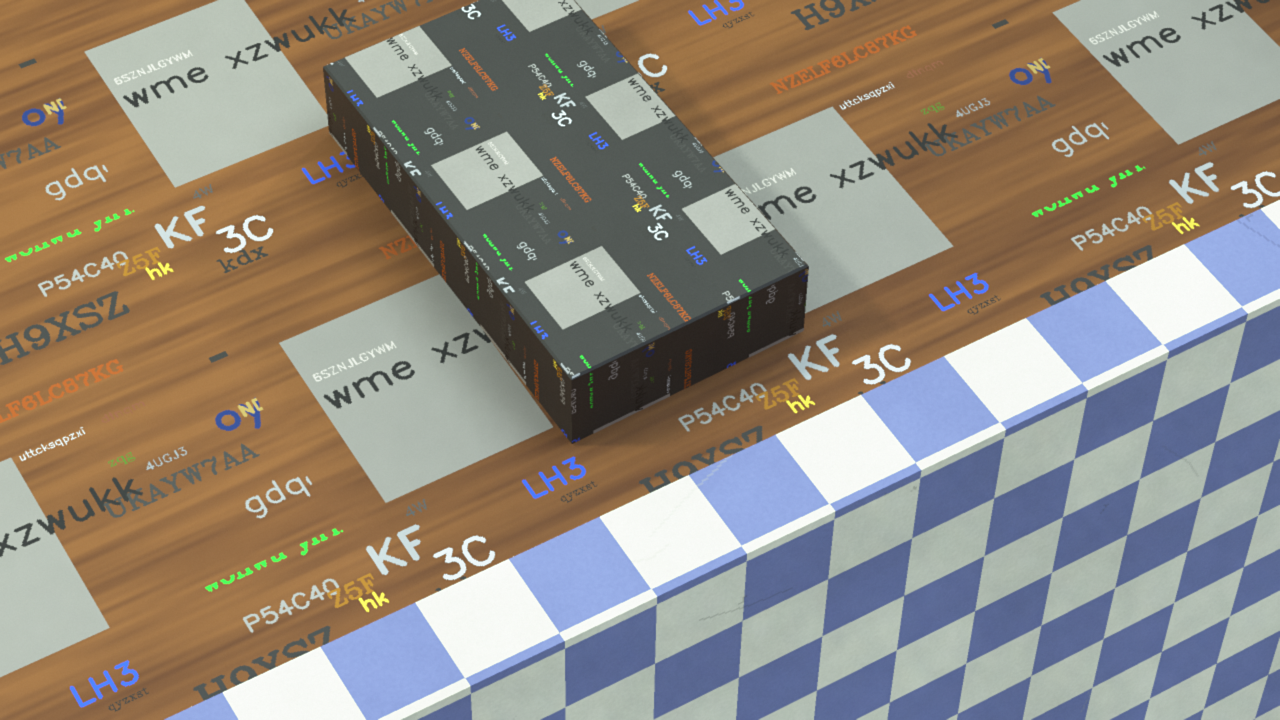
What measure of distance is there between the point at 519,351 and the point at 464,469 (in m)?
0.046

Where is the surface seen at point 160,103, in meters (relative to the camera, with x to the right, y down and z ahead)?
(-0.178, -0.095, 1.143)

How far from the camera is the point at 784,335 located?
3.515ft

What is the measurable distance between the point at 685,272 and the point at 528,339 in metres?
0.058

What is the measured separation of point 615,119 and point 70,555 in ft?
0.806

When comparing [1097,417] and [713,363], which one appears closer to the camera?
[1097,417]

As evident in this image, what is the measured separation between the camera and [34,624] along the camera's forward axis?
99.5 centimetres

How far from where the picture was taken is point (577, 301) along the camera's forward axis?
3.404 ft

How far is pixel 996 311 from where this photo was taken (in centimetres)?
108.4

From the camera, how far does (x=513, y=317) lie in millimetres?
1041

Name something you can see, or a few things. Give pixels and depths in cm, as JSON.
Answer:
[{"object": "box", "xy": [565, 206], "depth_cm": 106.5}]

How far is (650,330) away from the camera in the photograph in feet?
3.379

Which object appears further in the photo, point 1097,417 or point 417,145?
point 417,145

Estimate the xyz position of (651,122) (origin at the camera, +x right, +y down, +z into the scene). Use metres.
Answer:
(0.004, -0.084, 1.091)

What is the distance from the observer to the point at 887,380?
1064 millimetres

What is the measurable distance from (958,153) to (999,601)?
53.8 cm

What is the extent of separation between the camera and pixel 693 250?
105.3 cm

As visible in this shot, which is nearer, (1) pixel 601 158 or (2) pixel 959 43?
(1) pixel 601 158
